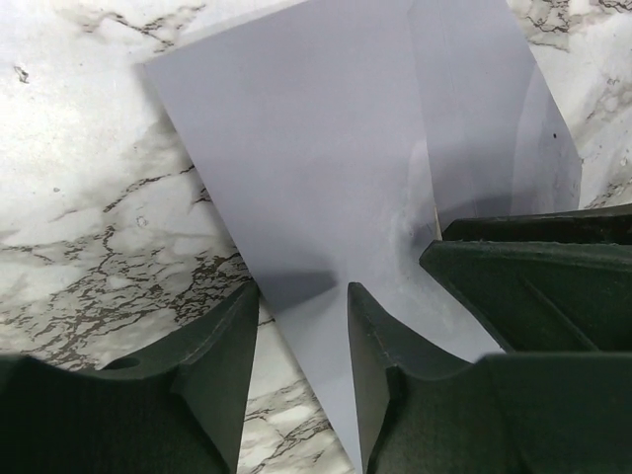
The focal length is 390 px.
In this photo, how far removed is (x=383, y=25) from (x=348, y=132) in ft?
0.13

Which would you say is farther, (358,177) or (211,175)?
(358,177)

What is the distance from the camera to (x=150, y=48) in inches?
4.49

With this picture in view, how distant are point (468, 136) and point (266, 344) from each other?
12.7 cm

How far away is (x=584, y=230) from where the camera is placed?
0.15 metres

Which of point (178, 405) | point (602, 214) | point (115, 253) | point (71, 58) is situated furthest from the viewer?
point (602, 214)

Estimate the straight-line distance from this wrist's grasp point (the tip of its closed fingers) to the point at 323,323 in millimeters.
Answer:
26

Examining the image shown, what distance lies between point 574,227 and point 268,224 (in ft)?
0.40

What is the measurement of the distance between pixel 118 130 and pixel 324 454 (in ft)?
0.59

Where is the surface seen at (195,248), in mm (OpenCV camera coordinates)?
(-44, 2, 138)

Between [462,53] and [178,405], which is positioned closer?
[178,405]

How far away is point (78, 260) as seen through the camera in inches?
4.88

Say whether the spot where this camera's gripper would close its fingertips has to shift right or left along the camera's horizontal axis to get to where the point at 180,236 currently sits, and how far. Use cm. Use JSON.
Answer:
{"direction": "left", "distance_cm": 4.2}

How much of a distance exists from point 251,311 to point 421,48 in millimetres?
119

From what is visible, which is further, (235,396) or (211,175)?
(211,175)

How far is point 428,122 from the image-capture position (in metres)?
0.16

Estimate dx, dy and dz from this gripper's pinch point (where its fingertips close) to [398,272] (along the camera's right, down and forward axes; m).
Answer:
(0.043, -0.005, 0.027)

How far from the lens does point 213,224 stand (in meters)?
0.14

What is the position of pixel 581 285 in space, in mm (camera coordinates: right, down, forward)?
(86, 14, 125)

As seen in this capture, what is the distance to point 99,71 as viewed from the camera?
0.11 meters

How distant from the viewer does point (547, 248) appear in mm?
132

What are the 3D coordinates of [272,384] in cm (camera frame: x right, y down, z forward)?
(-2.1, 6.4, 17.2)

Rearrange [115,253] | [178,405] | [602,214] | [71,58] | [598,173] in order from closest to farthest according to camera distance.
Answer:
[178,405] → [71,58] → [115,253] → [602,214] → [598,173]

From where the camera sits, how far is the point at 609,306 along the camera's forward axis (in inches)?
4.81

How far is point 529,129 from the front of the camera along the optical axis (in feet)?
0.61

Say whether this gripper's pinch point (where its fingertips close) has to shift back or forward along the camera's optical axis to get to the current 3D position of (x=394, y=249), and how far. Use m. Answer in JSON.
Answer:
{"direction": "forward", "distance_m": 0.022}

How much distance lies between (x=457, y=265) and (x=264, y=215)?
0.08 m
